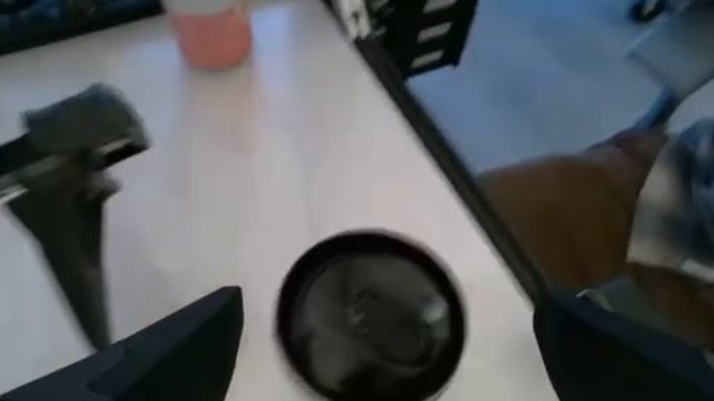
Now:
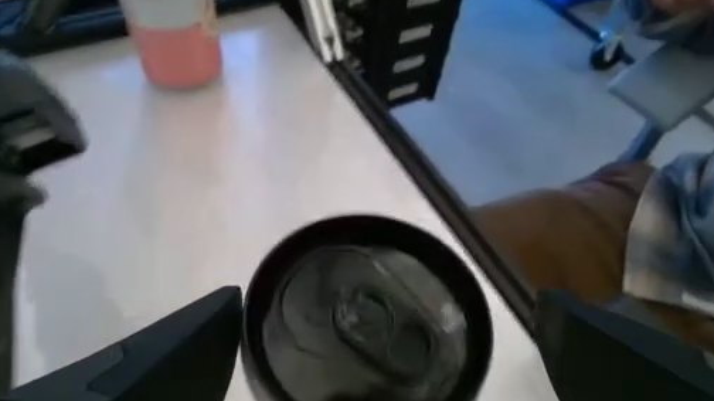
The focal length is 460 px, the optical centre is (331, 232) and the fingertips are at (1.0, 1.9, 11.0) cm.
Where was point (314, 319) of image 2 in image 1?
[330, 315]
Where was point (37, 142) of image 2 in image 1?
[117, 147]
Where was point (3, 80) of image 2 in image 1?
[104, 111]
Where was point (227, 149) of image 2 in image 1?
[258, 126]
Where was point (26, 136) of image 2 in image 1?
[110, 144]
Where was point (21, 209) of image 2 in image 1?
[102, 197]
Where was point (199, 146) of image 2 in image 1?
[232, 121]
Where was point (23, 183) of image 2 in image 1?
[103, 175]
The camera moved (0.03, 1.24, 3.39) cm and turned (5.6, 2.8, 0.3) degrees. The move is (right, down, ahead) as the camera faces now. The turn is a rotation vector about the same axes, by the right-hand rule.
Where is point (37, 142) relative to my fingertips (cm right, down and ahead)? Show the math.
Same point in image 1: (117, 147)
Lens distortion: small
Without the rotation = (117, 147) rotated by (-5.6, -2.8, -0.3) degrees = (92, 193)
Disparity in x = 92 − 37 = 55 px
Pixels from centre = 92 − 331 = -239 px
Depth = (focal length × move right − pixels from centre × move ahead) ÷ disparity = (460 × 0.03 − (-239) × 3.39) ÷ 55 = (13.8 − (-810.21)) ÷ 55 = 824.01 ÷ 55 = 15.0 cm
Right of the camera = (x − centre x) × depth ÷ focal length = (37 − 331) × 15.0 ÷ 460 = -9.6 cm
Down from the camera = (y − centre y) × depth ÷ focal length = (142 − 232) × 15.0 ÷ 460 = -2.9 cm
From the fingertips = (right, down, depth) − fingertips = (-9.6, -2.9, 15.0) − (1.0, 1.9, 11.0) = (-10.6, -4.8, 4.0) cm
Between the fingers? no
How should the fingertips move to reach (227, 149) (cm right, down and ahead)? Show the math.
Same point in image 1: (258, 126)
Lens distortion: small
Without the rotation = (258, 126) rotated by (-5.6, -2.8, -0.3) degrees = (236, 172)
Disparity in y = 172 − 149 = 23 px
Pixels from centre = 172 − 232 = -60 px
Depth = (focal length × move down − pixels from centre × move ahead) ÷ disparity = (460 × 1.24 − (-60) × 3.39) ÷ 23 = (570.4 − (-203.4)) ÷ 23 = 773.8 ÷ 23 = 33.6 cm
Right of the camera = (x − centre x) × depth ÷ focal length = (227 − 331) × 33.6 ÷ 460 = -7.6 cm
Down from the camera = (y − centre y) × depth ÷ focal length = (149 − 232) × 33.6 ÷ 460 = -6.1 cm
From the fingertips = (right, down, depth) − fingertips = (-7.6, -6.1, 33.6) − (1.0, 1.9, 11.0) = (-8.6, -8.0, 22.6) cm
Between the fingers? no
